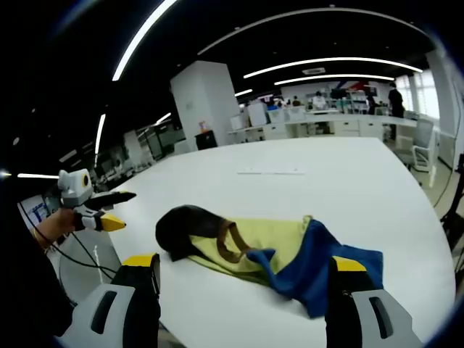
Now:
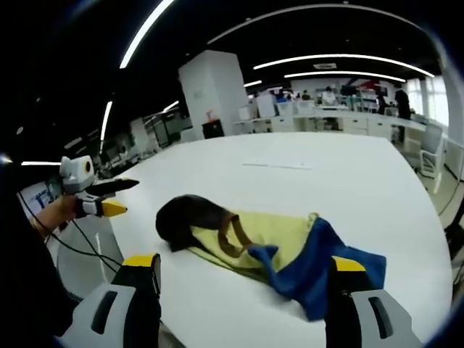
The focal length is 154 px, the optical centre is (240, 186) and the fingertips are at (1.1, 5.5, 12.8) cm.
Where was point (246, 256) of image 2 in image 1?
[245, 260]
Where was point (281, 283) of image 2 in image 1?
[280, 284]
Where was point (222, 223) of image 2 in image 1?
[220, 231]
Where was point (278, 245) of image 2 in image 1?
[276, 248]
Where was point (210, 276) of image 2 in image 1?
[210, 282]
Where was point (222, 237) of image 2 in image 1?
[221, 244]
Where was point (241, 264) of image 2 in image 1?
[241, 268]
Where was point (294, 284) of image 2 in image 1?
[293, 284]
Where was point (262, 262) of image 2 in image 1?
[261, 265]
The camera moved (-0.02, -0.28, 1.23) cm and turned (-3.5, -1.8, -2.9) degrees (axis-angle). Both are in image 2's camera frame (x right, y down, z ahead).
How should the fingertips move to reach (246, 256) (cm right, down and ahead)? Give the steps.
In image 1: (245, 260)
Lens distortion: small
Corrected for the turn = (245, 260) rotated by (3.5, 1.8, 2.9) degrees = (246, 249)
Parallax in y = 249 - 256 = -7 px, too small to triangulate
Estimated depth ≈ 22.1 cm
Right of the camera ≈ 0.9 cm
Down from the camera ≈ 10.8 cm
From the fingertips = (right, down, depth) - fingertips = (0.9, 10.8, 22.1) - (1.1, 5.5, 12.8) = (-0.2, 5.3, 9.3) cm
Would closing now pinch that exact spot? no
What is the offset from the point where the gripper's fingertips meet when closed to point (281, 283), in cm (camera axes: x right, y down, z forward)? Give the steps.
In image 1: (280, 284)
Lens distortion: too large to triangulate
Estimated depth ≈ 16.6 cm
Right of the camera ≈ 5.3 cm
Down from the camera ≈ 12.6 cm
From the fingertips = (right, down, depth) - fingertips = (5.3, 12.6, 16.6) - (1.1, 5.5, 12.8) = (4.2, 7.1, 3.8) cm
Would closing now pinch that exact spot? no
